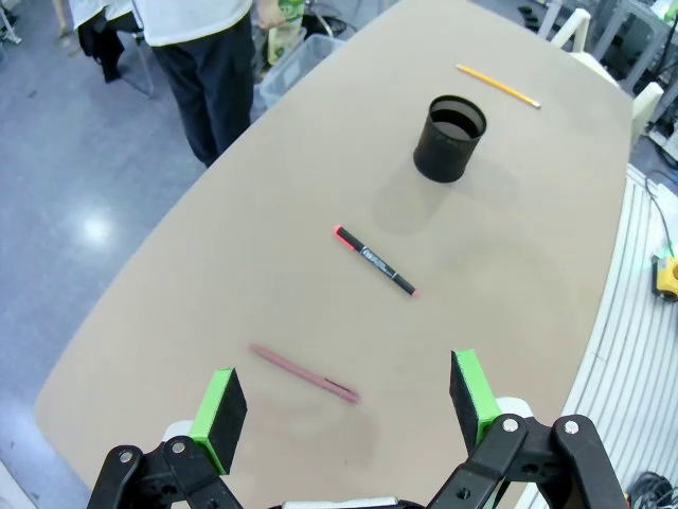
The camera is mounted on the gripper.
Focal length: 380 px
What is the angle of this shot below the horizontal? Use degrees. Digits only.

67

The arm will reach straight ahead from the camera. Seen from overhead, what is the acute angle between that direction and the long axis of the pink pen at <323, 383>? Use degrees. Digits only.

69

